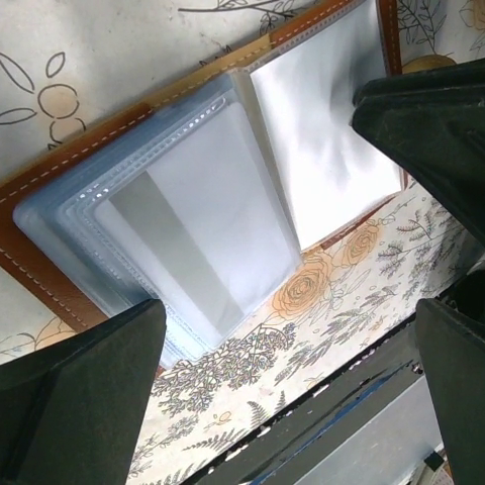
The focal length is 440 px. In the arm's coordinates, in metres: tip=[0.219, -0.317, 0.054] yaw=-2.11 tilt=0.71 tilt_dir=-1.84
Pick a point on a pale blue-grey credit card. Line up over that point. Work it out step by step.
Pale blue-grey credit card: pixel (190, 237)
Spot straight below the gripper: (242, 257)
Error right in the picture: about -0.019 m
Error up in the picture: about 0.019 m
Picture right, in the arm's axes = (cos(yaw), sin(yaw)) = (cos(-2.11), sin(-2.11)) = (-0.513, -0.858)
Picture up, in the arm's axes = (-sin(yaw), cos(yaw)) = (0.858, -0.513)
Move = error right * picture right + error up * picture up = -0.019 * (-0.513, -0.858) + 0.019 * (0.858, -0.513) = (0.026, 0.007) m
Goal = tip + move = (0.219, -0.317) + (0.026, 0.007) = (0.245, -0.310) m
Length of the move = sqrt(0.026^2 + 0.007^2) = 0.027 m
Lined up already (within 0.02 m)? 0.027 >= 0.02, so no
